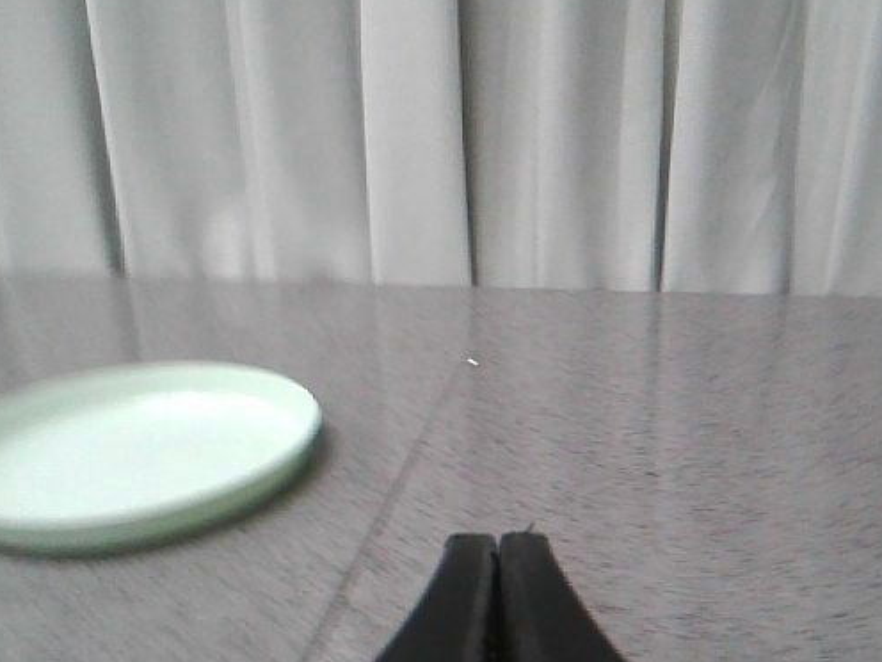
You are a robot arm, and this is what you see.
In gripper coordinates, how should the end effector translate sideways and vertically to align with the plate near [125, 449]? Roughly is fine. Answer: Left: 7 inches and down: 5 inches
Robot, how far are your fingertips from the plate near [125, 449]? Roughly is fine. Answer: About 14 inches
